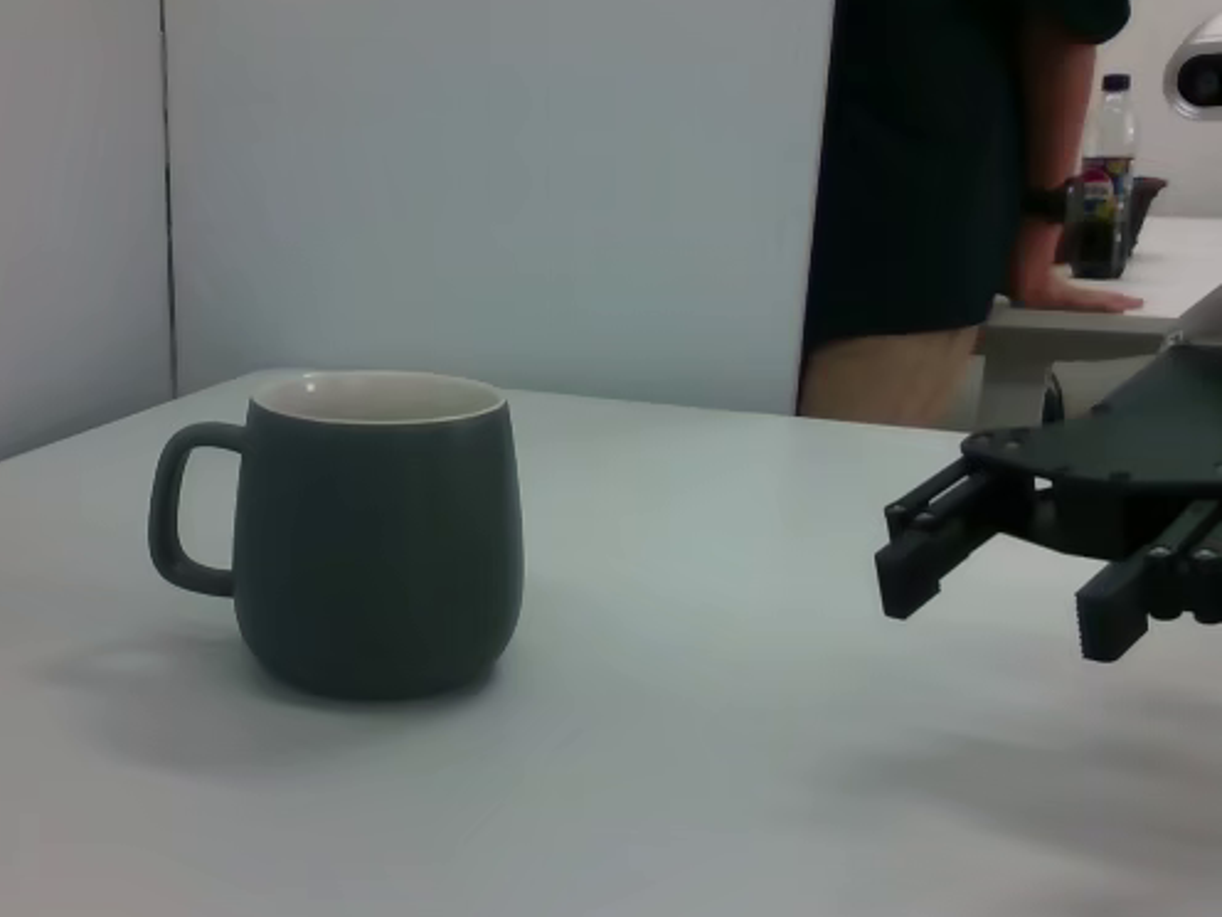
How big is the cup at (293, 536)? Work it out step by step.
Physical size ≈ 12.3 cm
Opposite edges: (149, 536), (521, 536)
Size in the image = 521 - 149 = 372 px
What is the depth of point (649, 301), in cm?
83.8
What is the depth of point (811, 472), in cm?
72.9
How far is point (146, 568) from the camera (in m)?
0.580
